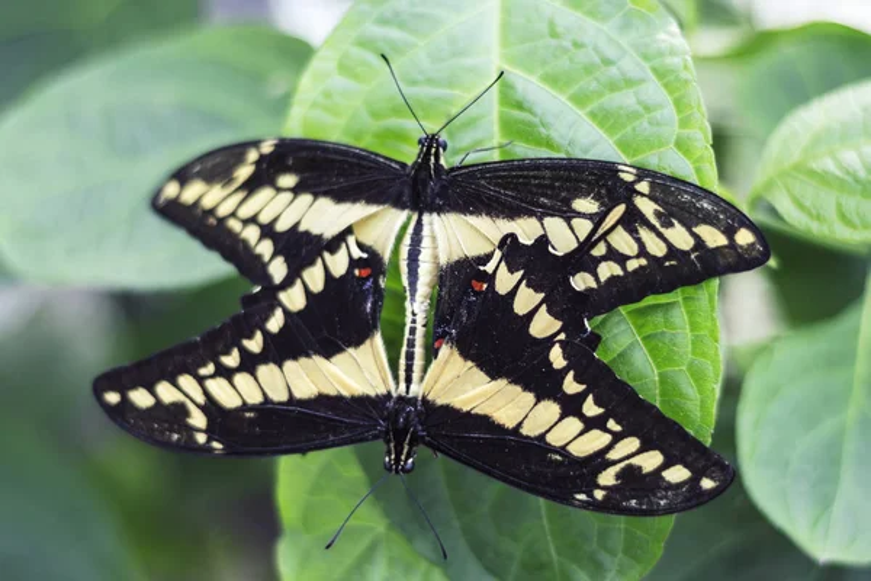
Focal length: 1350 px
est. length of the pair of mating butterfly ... 0.122 m
